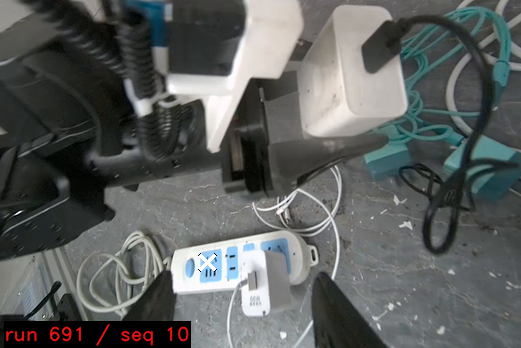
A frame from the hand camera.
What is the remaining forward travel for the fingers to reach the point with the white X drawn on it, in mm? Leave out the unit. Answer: 156
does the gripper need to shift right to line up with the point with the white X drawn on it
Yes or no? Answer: no
